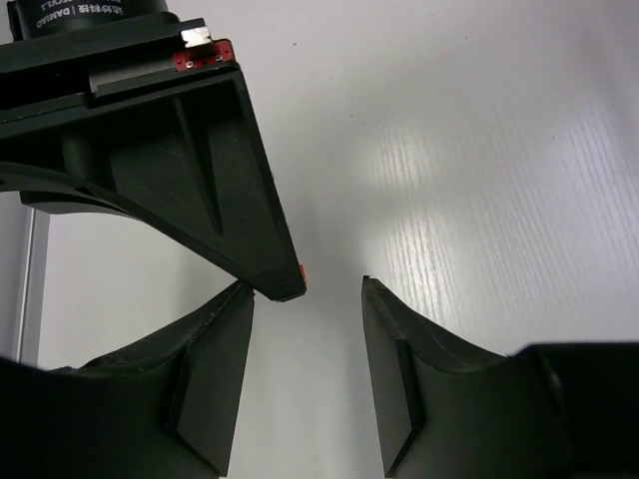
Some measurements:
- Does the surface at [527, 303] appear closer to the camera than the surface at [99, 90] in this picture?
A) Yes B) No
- B
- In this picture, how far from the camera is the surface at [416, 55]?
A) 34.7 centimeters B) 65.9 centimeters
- A
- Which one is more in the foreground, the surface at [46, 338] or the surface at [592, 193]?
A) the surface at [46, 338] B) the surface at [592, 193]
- B
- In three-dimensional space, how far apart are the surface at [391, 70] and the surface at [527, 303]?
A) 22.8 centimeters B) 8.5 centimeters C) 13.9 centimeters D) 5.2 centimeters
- A
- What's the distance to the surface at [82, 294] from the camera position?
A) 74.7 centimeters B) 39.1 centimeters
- B
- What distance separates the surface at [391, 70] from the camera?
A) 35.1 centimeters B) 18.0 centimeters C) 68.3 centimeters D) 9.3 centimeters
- A
